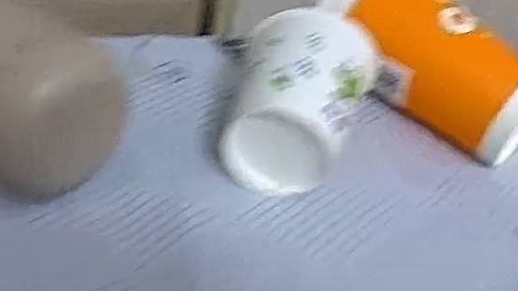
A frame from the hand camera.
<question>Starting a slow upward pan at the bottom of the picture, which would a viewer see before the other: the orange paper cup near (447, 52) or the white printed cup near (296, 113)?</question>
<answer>The white printed cup</answer>
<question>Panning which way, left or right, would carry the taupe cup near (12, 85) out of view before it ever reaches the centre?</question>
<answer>Right</answer>
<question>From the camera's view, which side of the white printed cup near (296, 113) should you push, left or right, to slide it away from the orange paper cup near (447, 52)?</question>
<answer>Right</answer>
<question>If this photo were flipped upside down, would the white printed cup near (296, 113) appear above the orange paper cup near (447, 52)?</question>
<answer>Yes</answer>
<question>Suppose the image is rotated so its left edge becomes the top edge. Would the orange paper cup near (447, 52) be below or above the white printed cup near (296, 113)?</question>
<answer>Below</answer>
